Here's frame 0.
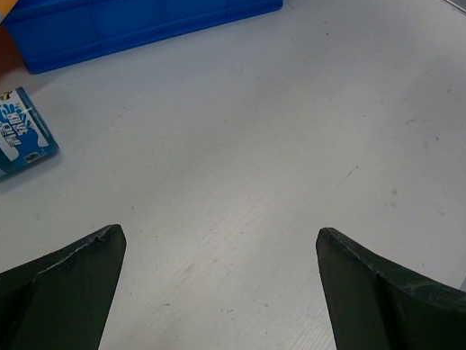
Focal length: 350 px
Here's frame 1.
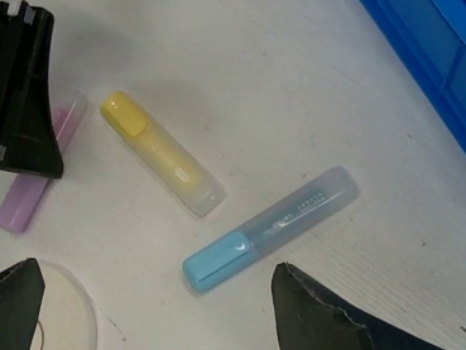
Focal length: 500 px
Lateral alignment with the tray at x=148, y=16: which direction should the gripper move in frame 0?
Left
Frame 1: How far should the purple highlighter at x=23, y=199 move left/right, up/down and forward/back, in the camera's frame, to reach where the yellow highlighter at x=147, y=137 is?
Right 9.2 cm / up 4.2 cm / back 1.9 cm
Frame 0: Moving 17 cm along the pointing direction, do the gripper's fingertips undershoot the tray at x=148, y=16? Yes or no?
Yes
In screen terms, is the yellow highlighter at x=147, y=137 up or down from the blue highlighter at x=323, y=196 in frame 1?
Up
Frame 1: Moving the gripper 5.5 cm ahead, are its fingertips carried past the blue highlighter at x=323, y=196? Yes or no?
No
